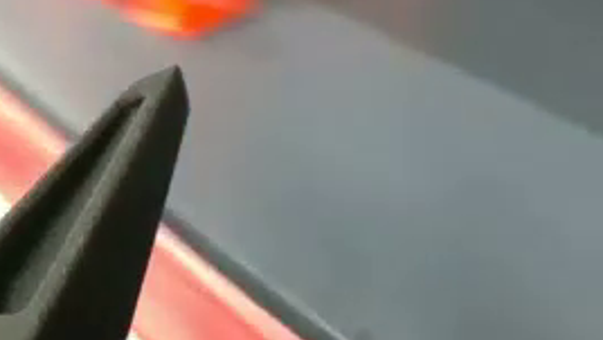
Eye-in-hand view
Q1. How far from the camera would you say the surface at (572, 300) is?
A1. 229 mm

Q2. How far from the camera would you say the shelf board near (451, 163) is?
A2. 275 mm

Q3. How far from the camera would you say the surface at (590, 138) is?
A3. 276 mm

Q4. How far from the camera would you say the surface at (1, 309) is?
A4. 90 mm

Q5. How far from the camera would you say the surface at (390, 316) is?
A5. 233 mm

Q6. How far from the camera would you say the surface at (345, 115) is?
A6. 300 mm

